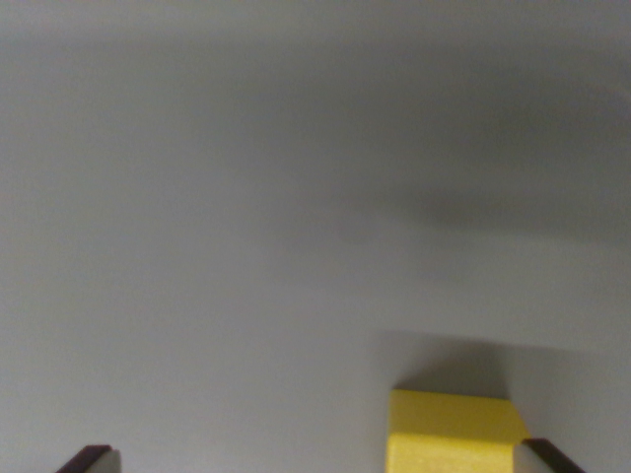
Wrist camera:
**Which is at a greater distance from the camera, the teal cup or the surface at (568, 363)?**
I can't answer that: there isn't a teal cup in the photo.

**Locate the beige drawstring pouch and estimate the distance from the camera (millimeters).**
I can't find the beige drawstring pouch in this picture.

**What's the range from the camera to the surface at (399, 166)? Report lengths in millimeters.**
Roughly 223mm.

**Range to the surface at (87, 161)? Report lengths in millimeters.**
Roughly 235mm.

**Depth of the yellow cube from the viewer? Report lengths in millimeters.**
Roughly 186mm.

